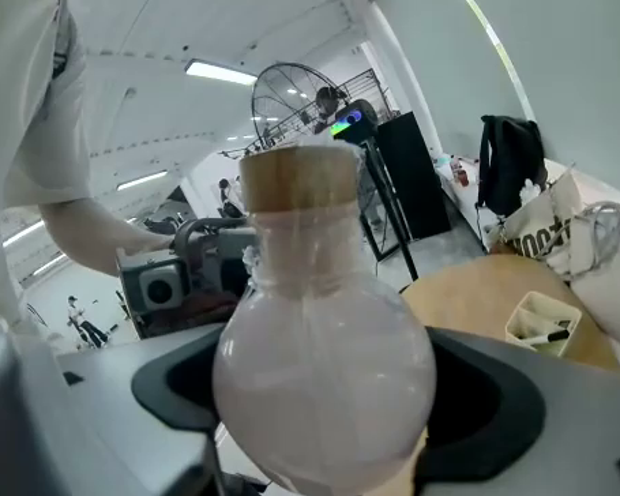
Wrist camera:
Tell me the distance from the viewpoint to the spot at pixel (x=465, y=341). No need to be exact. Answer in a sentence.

It's about 3 inches away.

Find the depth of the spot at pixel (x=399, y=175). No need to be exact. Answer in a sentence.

It's 62 inches away.

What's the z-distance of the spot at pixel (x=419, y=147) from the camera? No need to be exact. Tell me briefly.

55 inches, roughly.

